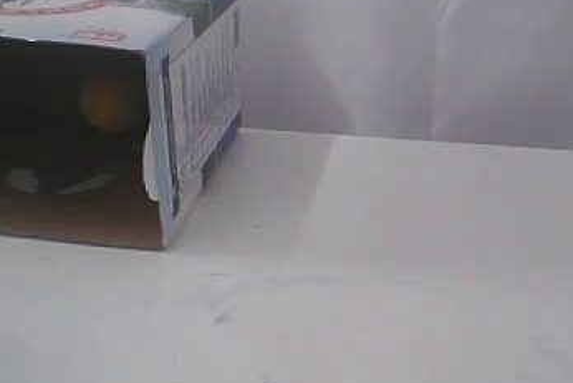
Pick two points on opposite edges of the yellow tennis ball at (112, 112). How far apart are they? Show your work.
Physical span: about 4.5 cm
Edge pixels: (112, 77), (112, 133)
Span in the image = 133 - 77 = 56 px
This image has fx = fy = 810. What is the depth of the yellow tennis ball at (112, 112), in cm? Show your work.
Distance from the camera = focal length * physical span / span in the image = 810 * 4.5 / 56 = 65.1 cm
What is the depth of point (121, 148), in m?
0.648
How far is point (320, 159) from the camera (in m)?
0.639
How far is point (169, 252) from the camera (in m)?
0.517
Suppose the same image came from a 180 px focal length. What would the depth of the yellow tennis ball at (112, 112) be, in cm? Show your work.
Distance from the camera = focal length * physical span / span in the image = 180 * 4.5 / 56 = 14.5 cm
